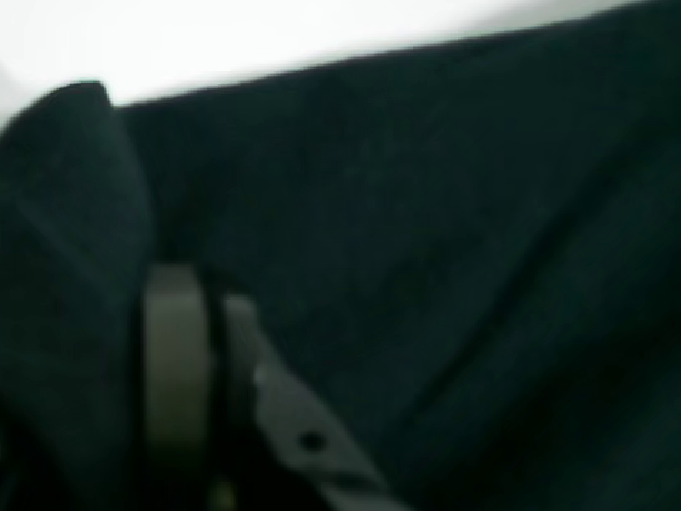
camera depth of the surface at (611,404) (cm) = 15.1
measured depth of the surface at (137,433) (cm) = 9.0
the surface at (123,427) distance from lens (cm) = 8.8
